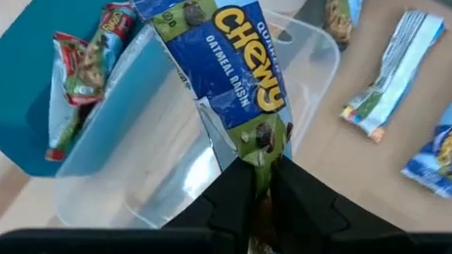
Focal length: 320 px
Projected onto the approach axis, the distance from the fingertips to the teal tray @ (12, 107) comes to 0.19 metres.
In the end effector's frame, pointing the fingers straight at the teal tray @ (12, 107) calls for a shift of 0.23 metres left and 0.04 metres down.
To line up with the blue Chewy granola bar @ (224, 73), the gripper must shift left.
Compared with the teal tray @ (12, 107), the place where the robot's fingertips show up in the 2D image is lower.
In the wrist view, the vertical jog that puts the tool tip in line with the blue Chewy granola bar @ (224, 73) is 0.03 metres up.
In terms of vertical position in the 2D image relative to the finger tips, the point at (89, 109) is further up.
